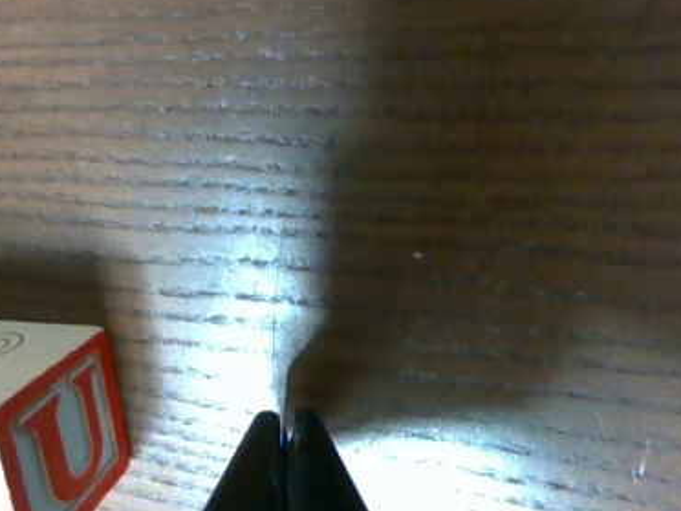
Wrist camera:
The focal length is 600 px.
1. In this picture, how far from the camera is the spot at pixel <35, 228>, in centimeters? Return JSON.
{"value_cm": 9.9}
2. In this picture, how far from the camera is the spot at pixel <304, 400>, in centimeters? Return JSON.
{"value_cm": 10.0}
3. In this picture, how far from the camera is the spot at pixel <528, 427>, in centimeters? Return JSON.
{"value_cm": 9.4}
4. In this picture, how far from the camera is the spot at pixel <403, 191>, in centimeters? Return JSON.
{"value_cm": 8.6}
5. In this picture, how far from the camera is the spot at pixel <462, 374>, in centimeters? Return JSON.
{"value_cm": 9.3}
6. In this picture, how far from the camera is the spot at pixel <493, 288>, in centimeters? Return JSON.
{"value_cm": 8.8}
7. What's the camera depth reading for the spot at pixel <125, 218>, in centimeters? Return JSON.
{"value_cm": 9.5}
